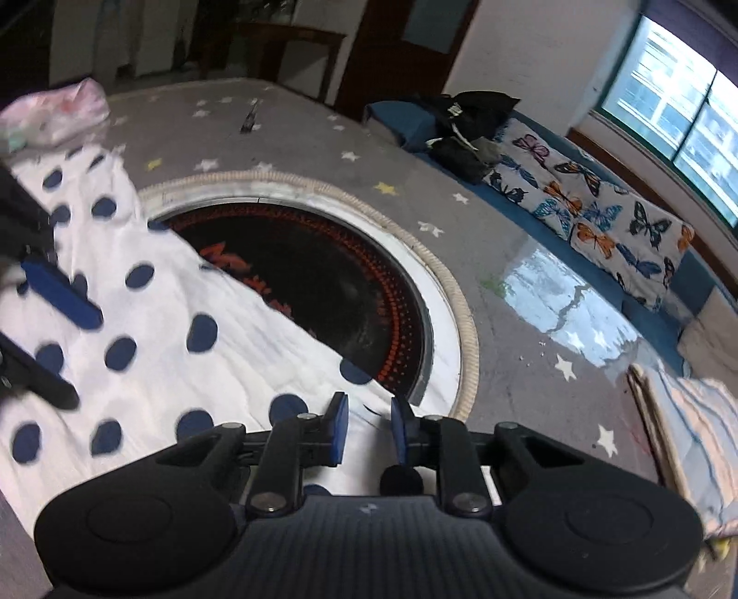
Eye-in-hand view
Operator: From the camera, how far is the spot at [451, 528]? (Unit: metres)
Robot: 0.048
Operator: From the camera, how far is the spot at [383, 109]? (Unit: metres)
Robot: 1.219
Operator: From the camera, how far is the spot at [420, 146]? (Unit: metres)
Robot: 1.301
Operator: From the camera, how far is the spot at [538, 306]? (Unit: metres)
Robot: 0.294
